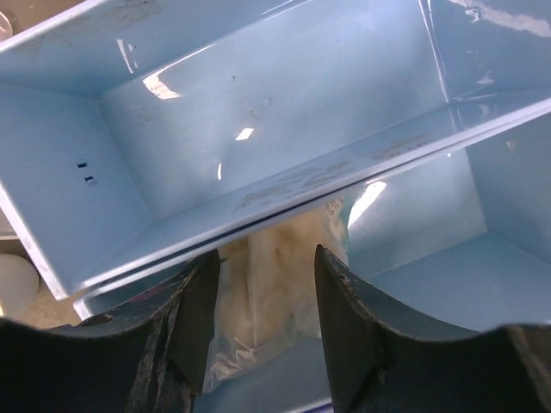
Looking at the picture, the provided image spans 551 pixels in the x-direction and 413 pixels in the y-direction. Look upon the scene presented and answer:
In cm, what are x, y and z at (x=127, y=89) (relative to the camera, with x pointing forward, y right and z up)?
(16.3, -7.2, 5.8)

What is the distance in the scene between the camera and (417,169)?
0.174 metres

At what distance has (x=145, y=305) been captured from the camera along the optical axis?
8.4 centimetres

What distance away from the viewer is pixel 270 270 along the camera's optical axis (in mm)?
151

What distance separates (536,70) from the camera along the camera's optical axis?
0.121 m

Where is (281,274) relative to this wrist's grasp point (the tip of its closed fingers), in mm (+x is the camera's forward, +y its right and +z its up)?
(3, 6, -9)

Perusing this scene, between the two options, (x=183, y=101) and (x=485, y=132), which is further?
(x=183, y=101)

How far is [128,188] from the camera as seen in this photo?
165 millimetres

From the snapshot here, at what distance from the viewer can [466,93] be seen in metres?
0.159

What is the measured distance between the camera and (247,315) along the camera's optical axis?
0.477ft

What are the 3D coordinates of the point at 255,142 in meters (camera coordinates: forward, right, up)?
(0.167, -0.010, 0.033)

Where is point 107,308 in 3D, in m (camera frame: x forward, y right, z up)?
(0.113, -0.057, -0.034)

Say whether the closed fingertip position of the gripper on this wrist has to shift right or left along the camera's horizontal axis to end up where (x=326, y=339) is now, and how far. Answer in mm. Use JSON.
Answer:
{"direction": "right", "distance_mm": 22}

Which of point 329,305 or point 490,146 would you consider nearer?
point 329,305

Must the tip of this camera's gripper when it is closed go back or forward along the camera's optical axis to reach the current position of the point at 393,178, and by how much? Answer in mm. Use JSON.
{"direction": "forward", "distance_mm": 26}

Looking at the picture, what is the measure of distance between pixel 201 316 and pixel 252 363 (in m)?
0.050

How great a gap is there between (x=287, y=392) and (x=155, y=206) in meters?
0.111

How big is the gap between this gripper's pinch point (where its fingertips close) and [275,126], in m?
0.063

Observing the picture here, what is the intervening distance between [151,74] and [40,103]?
0.174 ft

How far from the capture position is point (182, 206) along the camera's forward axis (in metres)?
0.179

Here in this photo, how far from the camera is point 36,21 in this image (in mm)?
155

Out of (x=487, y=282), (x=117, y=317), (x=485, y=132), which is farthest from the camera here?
(x=487, y=282)

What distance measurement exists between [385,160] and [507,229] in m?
0.105

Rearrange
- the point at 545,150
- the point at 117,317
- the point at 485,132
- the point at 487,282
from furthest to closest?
1. the point at 487,282
2. the point at 545,150
3. the point at 485,132
4. the point at 117,317

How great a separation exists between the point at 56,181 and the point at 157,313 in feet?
0.236

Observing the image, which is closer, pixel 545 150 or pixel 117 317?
pixel 117 317

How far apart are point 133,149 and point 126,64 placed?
0.042m
